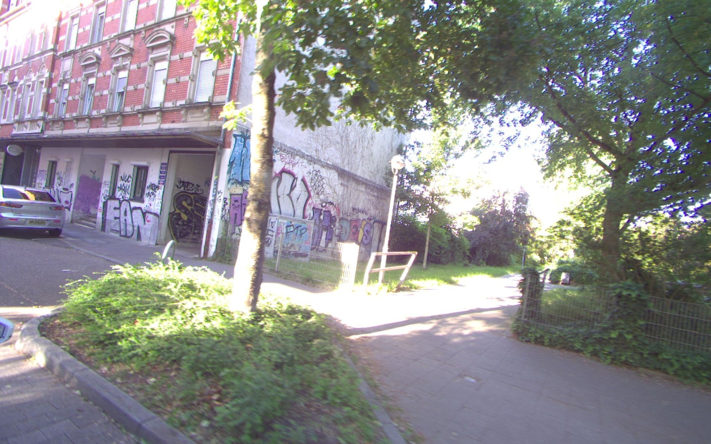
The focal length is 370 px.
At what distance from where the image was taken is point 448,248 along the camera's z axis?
86.5 ft

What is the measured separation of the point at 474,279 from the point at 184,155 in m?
13.7

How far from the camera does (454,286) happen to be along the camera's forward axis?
14056mm

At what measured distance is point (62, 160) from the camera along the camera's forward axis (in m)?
17.9

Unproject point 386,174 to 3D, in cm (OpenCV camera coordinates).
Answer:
(149, -284, 1889)

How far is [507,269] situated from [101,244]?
28.3 m

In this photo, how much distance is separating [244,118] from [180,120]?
1000 centimetres

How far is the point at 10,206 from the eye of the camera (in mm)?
10666

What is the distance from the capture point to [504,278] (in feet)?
71.9

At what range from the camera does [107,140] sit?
13.3 m

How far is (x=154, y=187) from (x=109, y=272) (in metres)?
5.93

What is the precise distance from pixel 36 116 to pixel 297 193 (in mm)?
17678

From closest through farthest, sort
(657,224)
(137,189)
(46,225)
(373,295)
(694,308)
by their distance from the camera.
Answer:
(657,224), (694,308), (373,295), (46,225), (137,189)

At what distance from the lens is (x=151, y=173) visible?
1354 centimetres

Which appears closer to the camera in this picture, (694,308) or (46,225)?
(694,308)

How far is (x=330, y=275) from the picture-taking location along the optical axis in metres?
10.4

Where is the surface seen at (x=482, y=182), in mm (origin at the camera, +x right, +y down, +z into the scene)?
(6064, -2319, 17719)

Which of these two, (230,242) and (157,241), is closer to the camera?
(230,242)

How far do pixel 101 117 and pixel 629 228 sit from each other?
1926 cm

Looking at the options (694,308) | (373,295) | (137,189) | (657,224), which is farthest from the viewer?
(137,189)

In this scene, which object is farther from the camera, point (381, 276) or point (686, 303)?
point (381, 276)

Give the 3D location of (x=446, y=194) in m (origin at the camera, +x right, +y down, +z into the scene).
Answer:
(4.41, -1.77, 18.07)

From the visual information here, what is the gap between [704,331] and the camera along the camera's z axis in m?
6.07
